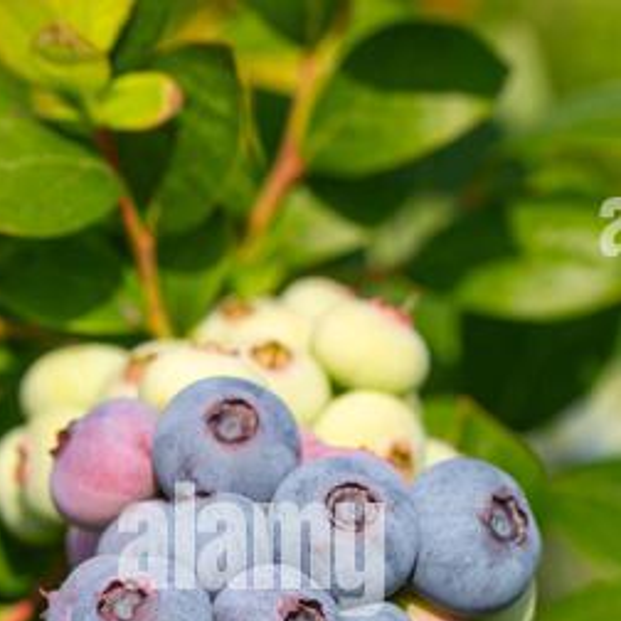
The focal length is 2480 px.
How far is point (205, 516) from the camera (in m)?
0.233
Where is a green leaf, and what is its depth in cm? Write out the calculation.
Location: (402, 97)
Edges: (306, 154), (491, 50)
Span in the image = sqrt((491 - 306)^2 + (154 - 50)^2) = 212 px
Real span: about 2.6 cm
Distance from the camera = focal length * real span / span in the image = 2480 * 2.6 / 212 = 30.4 cm
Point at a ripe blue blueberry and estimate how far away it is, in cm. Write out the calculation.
Location: (195, 535)
Edges: (107, 531), (269, 540)
Span in the image = sqrt((269 - 107)^2 + (540 - 531)^2) = 162 px
Real span: about 1.5 cm
Distance from the camera = focal length * real span / span in the image = 2480 * 1.5 / 162 = 23.0 cm
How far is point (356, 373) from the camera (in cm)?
26.5
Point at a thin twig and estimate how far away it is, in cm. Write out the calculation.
Location: (139, 245)
Edges: (104, 129), (166, 336)
Span in the image = sqrt((166 - 104)^2 + (336 - 129)^2) = 216 px
Real span: about 2.5 cm
Distance from the camera = focal length * real span / span in the image = 2480 * 2.5 / 216 = 28.7 cm
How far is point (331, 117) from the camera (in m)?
0.304
